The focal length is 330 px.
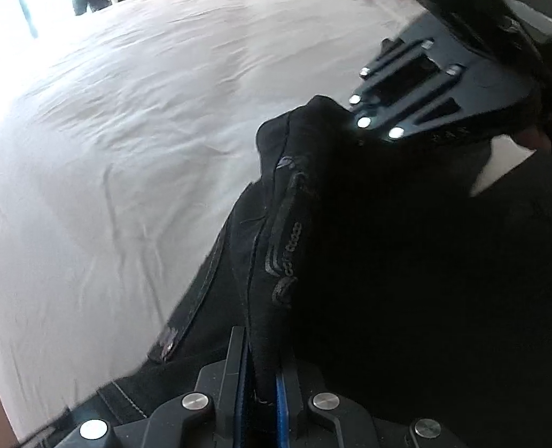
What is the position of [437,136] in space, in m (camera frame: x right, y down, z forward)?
(0.070, -0.039, 0.128)

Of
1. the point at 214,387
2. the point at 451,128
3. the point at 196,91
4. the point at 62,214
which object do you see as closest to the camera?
the point at 214,387

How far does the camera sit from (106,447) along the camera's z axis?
52 millimetres

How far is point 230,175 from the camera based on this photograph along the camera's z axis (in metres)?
0.239

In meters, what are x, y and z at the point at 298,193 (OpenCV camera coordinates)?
(0.009, -0.012, 0.126)

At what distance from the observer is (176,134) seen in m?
0.279

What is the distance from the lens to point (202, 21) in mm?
532

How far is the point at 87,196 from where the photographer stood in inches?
9.22

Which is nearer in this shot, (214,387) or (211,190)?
(214,387)

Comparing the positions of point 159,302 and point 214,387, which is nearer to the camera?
point 214,387

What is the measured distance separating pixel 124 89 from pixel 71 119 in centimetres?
7.6

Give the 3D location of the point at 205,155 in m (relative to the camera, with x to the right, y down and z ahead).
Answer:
(-0.055, -0.056, 0.257)

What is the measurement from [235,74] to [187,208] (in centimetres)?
21.1

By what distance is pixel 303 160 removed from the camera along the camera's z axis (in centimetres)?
13.6

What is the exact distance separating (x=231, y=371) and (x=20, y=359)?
0.167 metres

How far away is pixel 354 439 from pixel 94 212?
0.762 feet

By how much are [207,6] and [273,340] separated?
76.3cm

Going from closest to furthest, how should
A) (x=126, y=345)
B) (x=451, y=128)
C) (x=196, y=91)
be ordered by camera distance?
(x=451, y=128), (x=126, y=345), (x=196, y=91)

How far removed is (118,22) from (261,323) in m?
0.839

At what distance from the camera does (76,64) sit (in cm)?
46.1

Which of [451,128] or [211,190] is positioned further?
[211,190]

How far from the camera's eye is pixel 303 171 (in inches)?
5.21

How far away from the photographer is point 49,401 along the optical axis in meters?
0.134
